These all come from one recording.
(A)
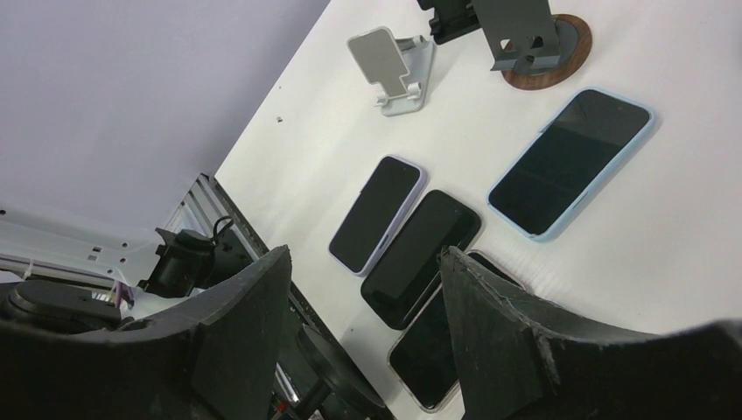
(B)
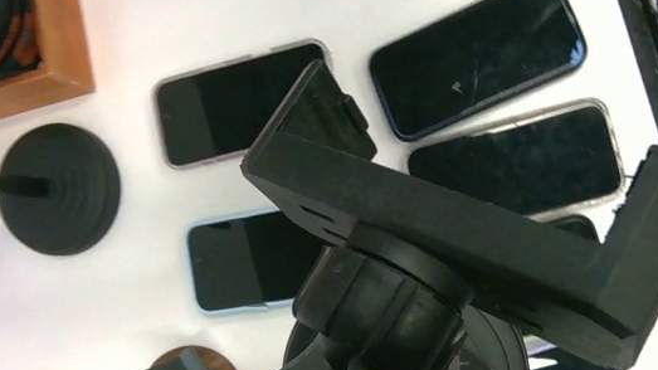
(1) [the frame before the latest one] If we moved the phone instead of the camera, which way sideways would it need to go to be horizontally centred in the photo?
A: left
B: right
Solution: A: left
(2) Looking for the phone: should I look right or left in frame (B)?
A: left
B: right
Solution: B: right
